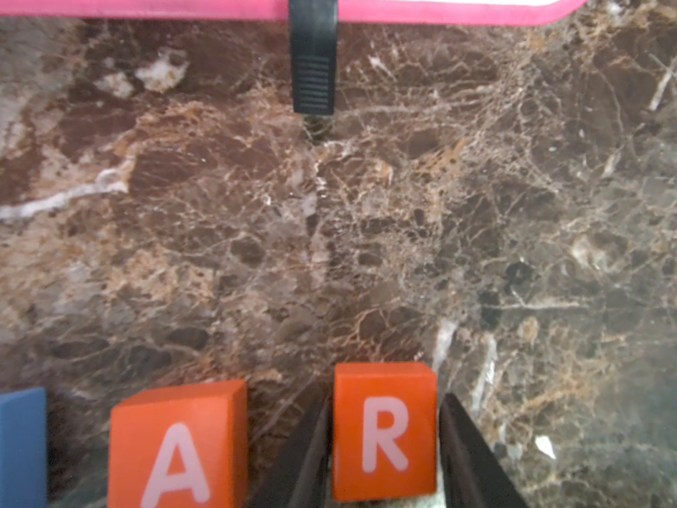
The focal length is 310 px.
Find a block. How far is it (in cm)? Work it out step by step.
Position in the image: (385, 394)
Edges: (333, 432), (436, 432)
Apparent span = 436 - 333 = 103 px
Real span ≈ 2.8 cm
Distance from the camera = focal length · real span / apparent span = 310 · 2.8 / 103 = 8.4 cm
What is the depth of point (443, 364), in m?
0.107
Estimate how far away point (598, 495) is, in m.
0.108
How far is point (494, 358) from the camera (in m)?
0.110
